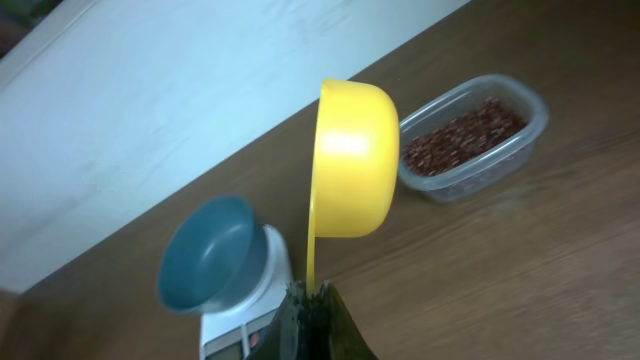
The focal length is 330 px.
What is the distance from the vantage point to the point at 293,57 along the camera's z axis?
2.087 feet

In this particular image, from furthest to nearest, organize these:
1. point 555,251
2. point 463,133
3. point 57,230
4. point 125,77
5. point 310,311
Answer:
1. point 57,230
2. point 125,77
3. point 463,133
4. point 555,251
5. point 310,311

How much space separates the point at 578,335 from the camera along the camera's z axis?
0.890 ft

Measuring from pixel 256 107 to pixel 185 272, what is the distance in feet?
1.20

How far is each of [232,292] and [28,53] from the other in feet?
1.81

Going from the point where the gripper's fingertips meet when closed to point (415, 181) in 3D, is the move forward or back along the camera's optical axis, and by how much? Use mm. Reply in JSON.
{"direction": "forward", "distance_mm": 264}

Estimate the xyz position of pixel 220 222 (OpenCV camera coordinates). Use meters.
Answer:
(-0.150, 0.067, 0.506)

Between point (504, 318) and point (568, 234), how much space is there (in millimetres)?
105

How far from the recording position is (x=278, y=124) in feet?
2.39

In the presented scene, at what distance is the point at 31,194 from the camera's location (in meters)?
0.73

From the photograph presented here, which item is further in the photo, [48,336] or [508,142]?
[48,336]

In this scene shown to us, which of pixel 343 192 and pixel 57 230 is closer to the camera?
pixel 343 192

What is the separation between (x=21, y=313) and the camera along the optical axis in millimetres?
854

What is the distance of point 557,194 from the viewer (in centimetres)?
34.3

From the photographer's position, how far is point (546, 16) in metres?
0.50

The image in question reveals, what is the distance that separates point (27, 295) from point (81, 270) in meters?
0.24

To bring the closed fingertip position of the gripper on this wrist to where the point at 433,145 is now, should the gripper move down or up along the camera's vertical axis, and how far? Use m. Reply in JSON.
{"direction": "up", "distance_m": 0.078}

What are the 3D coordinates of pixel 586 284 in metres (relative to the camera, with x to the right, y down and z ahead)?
(0.241, 0.094, 0.288)

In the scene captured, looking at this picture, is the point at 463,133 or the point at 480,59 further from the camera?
the point at 480,59

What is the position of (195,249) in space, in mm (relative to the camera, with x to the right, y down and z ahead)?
(-188, 109, 501)

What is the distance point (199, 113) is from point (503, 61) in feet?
1.85

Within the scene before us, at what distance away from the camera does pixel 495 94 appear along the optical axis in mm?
392

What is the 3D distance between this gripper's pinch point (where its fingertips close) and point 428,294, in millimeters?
299

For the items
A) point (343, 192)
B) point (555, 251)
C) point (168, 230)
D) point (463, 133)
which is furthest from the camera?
point (168, 230)

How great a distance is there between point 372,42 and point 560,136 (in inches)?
15.32

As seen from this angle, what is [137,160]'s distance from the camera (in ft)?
2.36

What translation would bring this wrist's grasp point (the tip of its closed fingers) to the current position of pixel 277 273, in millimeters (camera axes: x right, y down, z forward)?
(-54, 95, 352)
